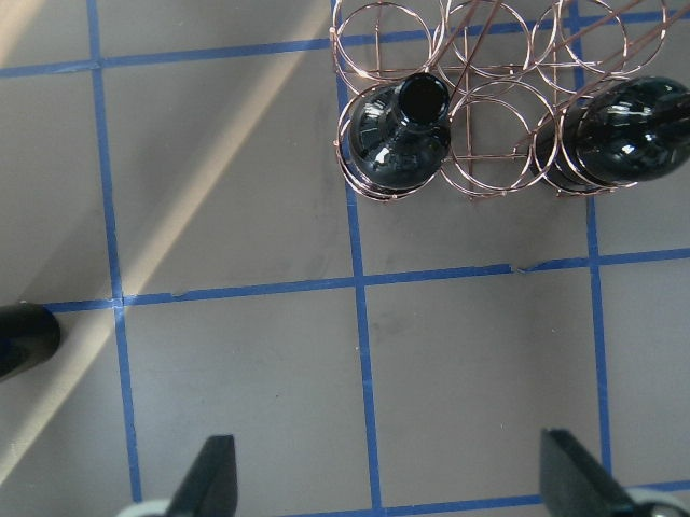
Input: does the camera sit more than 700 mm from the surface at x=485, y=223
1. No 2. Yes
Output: 1
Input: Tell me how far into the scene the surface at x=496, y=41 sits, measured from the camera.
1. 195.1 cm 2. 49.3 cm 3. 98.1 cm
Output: 2
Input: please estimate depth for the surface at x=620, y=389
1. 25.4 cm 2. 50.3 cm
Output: 2
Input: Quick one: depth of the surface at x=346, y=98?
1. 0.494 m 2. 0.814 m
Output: 1
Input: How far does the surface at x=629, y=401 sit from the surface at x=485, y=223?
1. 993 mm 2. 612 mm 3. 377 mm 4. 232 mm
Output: 4
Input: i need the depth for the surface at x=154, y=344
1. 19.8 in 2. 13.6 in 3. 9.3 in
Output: 1
